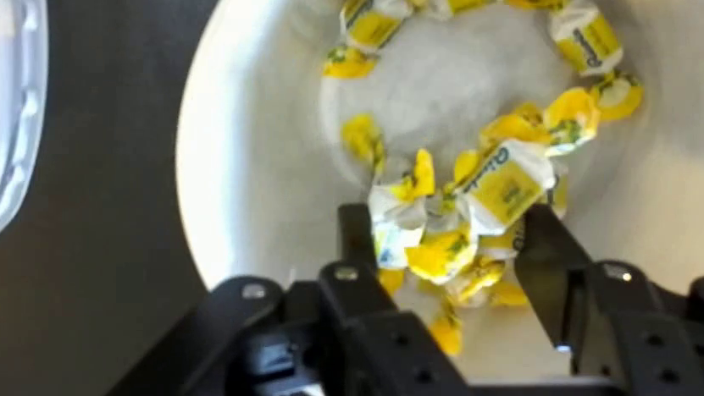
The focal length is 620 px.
How much farther the spot at 337,148 is than the spot at 505,176 from the camera: 0.038 m.
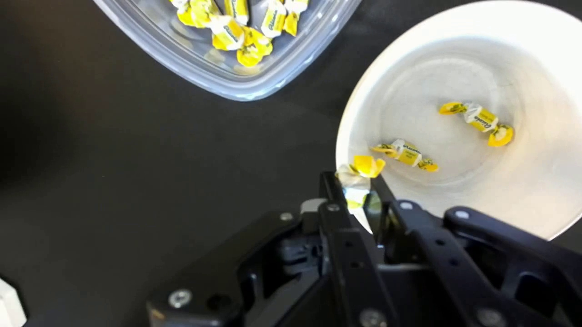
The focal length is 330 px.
How much farther the white bowl seen at 552,200 is than the spot at 357,261 from the camera: 0.135 m.
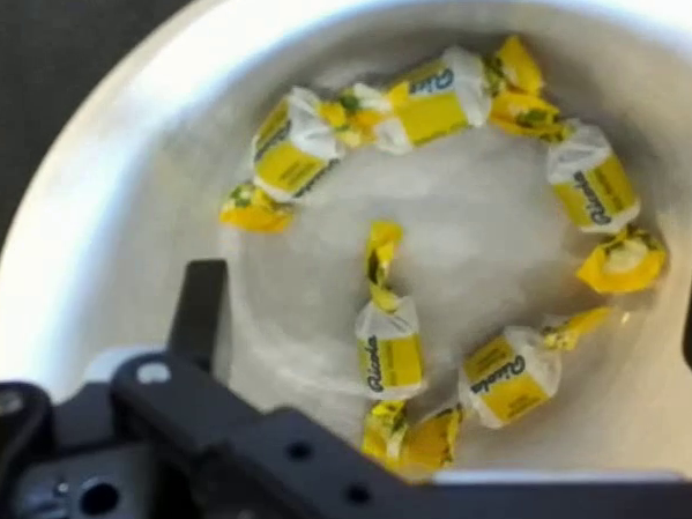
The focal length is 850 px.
How much farther the spot at 302,311 is than the spot at 109,453 from the camera: 0.096 m.
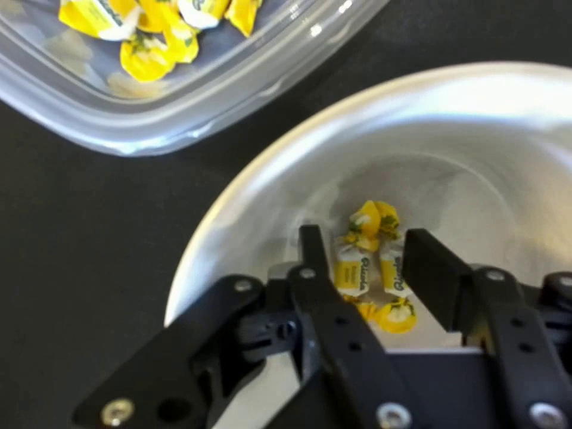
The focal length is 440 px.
How much farther the spot at 380,186 is than the spot at 257,74 from the camera: 0.057 m.
